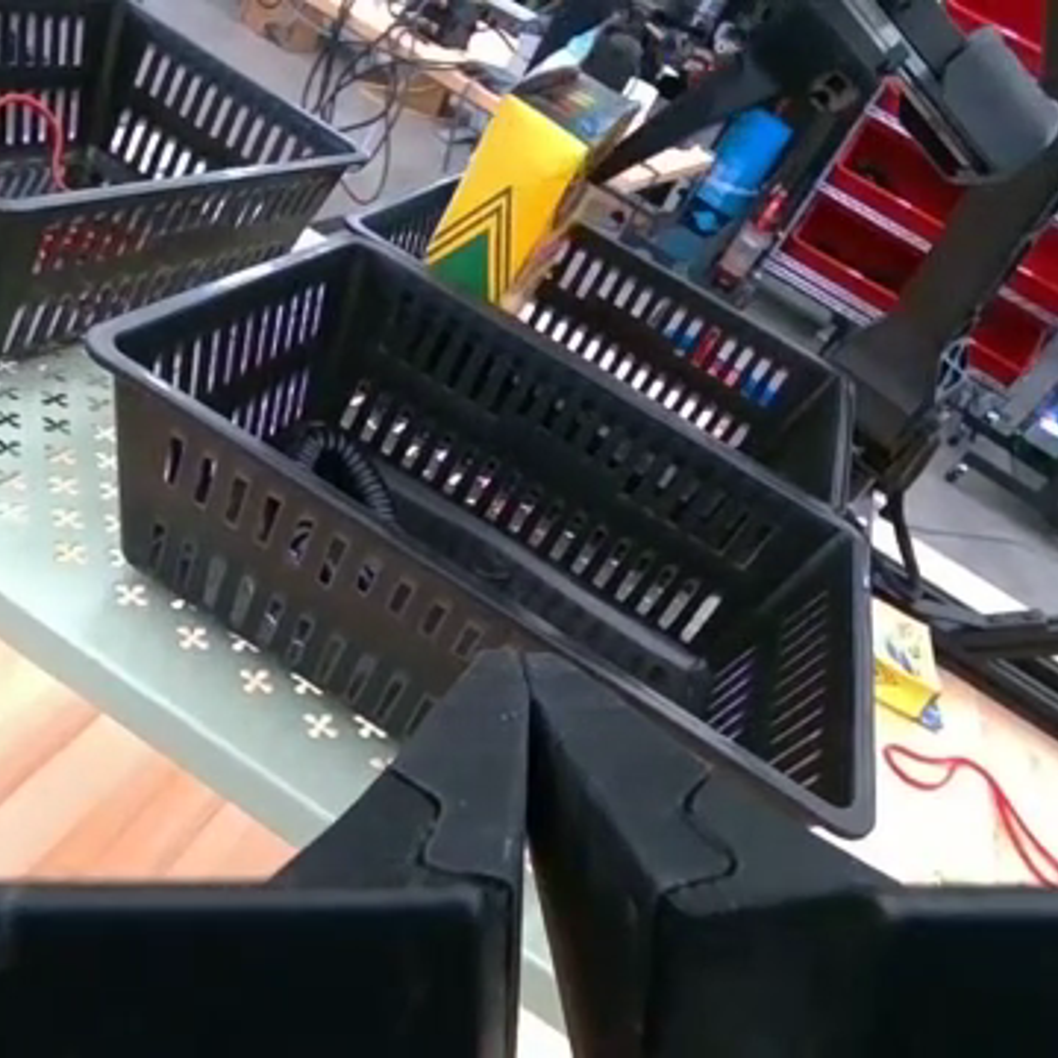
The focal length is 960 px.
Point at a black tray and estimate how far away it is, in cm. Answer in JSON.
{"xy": [589, 539], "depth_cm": 26.2}
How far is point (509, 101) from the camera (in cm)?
25.0
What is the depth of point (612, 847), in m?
0.07
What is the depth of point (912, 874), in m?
0.47
